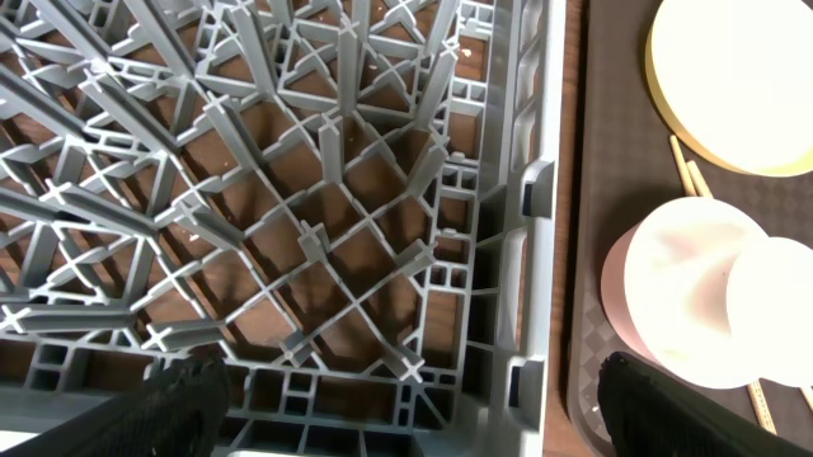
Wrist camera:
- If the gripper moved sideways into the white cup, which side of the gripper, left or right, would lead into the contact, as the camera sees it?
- right
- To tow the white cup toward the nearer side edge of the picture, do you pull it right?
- yes
